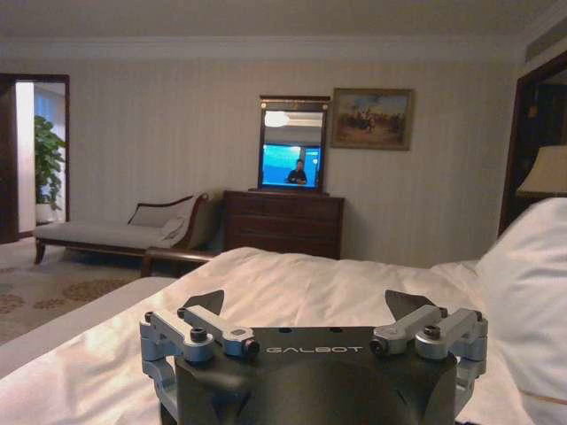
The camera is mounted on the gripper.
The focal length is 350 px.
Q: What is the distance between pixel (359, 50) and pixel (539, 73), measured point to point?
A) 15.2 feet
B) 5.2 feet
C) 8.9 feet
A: B)
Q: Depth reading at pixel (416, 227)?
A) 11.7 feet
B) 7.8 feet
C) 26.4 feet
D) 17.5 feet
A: A)
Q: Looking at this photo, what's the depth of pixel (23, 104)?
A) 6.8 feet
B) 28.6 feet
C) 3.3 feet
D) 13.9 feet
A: D)
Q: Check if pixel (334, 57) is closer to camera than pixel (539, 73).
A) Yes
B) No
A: B)
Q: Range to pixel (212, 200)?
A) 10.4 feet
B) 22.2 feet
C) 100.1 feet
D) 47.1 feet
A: A)
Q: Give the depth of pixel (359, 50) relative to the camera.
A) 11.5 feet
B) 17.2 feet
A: A)
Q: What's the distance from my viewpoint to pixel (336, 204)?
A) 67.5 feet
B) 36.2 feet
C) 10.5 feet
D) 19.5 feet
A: C)
